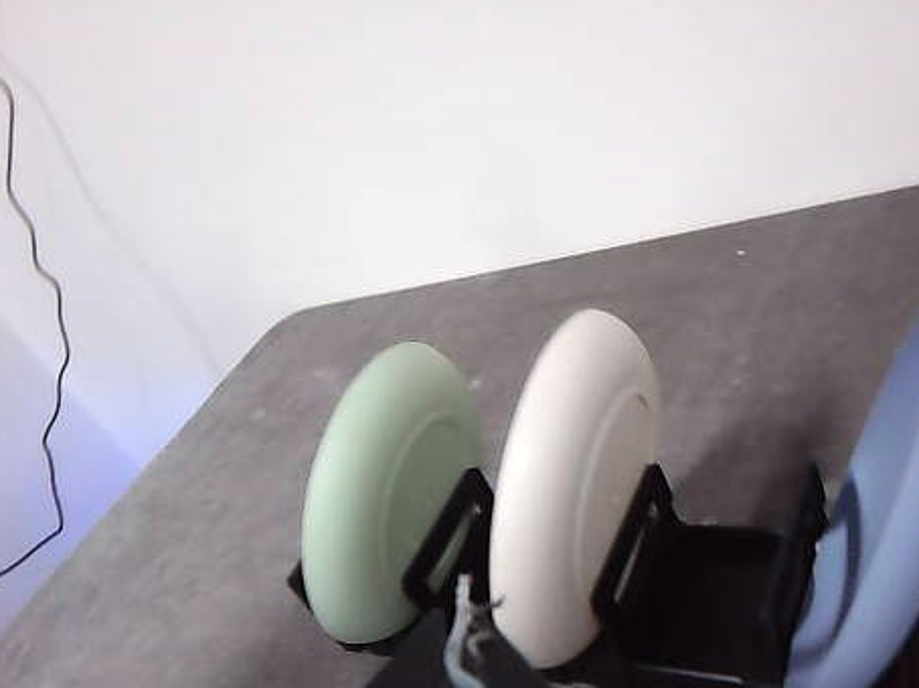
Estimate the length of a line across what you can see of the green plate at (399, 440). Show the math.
True size ≈ 18.2 cm
Opposite edges: (326, 628), (440, 355)
Size in pixels = √((440 - 326)² + (628 - 355)²) = 296 px
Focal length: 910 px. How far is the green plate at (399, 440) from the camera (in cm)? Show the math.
Depth = focal length · true size / size in pixels = 910 · 18.2 / 296 = 56.0 cm
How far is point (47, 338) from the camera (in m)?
1.48
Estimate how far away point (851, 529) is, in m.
0.51
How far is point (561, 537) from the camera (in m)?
0.43
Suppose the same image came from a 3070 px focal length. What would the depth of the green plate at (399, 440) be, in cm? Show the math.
Depth = focal length · true size / size in pixels = 3070 · 18.2 / 296 = 188.8 cm
